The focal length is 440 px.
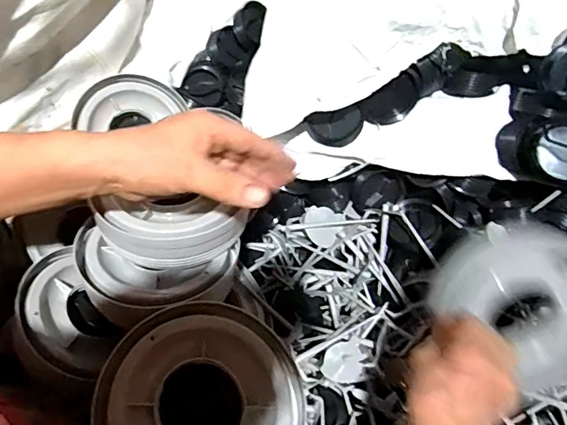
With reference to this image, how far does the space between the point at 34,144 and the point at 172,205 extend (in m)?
0.149

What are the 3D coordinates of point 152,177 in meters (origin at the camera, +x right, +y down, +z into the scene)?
(-0.088, -0.023, 0.288)

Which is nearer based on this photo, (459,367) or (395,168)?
(459,367)

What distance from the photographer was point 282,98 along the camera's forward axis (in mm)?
538

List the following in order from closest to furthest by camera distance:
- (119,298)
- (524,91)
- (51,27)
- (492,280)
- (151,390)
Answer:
(151,390)
(119,298)
(492,280)
(51,27)
(524,91)

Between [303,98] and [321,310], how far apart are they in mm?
279

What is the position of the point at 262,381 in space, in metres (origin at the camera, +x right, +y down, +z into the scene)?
(-0.018, 0.137, 0.358)

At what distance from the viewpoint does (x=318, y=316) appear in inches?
23.80

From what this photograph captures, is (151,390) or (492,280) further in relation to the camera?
(492,280)

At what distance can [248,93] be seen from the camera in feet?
1.779

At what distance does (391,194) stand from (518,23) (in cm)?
24.3

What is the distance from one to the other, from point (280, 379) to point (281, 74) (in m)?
0.353

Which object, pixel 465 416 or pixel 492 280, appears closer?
pixel 465 416

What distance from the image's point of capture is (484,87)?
2.029ft

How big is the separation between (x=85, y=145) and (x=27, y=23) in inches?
12.57

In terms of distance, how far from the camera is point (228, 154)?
34.4 centimetres

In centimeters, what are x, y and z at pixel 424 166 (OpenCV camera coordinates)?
(17.8, -5.9, 59.5)

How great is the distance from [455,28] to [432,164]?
6.38 inches

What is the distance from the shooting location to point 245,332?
37.2cm

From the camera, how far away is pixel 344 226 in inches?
25.92

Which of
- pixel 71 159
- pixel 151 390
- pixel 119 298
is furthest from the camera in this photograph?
pixel 119 298

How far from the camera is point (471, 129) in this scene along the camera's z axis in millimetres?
613

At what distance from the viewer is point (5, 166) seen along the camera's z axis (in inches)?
11.10
